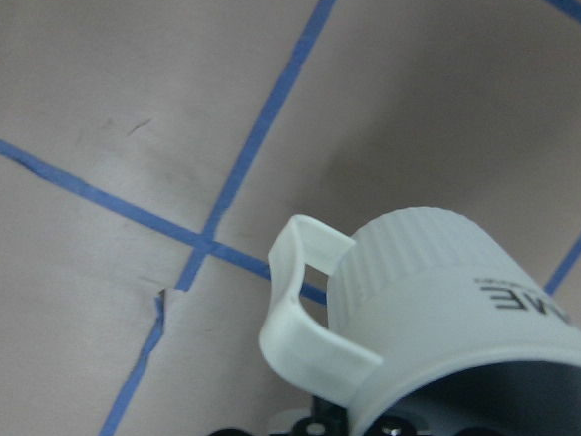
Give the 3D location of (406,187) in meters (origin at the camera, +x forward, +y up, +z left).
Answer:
(0.313, 0.021, -0.079)

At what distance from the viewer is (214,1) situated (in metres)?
0.281

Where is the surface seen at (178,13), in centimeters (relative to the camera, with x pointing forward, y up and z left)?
(28.2, 12.3, 6.7)

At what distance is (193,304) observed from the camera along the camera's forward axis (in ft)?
1.075

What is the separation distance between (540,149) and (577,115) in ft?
0.105

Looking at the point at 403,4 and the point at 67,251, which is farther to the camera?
the point at 67,251

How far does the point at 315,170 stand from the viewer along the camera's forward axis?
30.8 centimetres

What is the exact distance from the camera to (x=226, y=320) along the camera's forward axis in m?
0.331

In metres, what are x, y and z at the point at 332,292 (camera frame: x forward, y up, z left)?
(0.175, -0.028, -0.016)

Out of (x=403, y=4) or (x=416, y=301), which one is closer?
(x=416, y=301)

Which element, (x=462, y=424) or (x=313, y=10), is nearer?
(x=462, y=424)

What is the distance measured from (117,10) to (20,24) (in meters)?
0.058

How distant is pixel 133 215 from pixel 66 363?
12.3 centimetres

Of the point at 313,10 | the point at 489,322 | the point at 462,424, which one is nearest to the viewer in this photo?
the point at 489,322

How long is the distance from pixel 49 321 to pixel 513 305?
12.17 inches

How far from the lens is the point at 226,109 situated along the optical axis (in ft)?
0.973

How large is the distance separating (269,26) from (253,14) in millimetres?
12

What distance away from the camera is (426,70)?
0.295 m

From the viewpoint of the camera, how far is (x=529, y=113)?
0.999 feet

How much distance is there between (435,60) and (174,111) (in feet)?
0.553

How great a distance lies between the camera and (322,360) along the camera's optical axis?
0.405 feet

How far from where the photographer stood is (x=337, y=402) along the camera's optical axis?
0.126 meters

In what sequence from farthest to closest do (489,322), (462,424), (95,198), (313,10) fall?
(95,198)
(313,10)
(462,424)
(489,322)
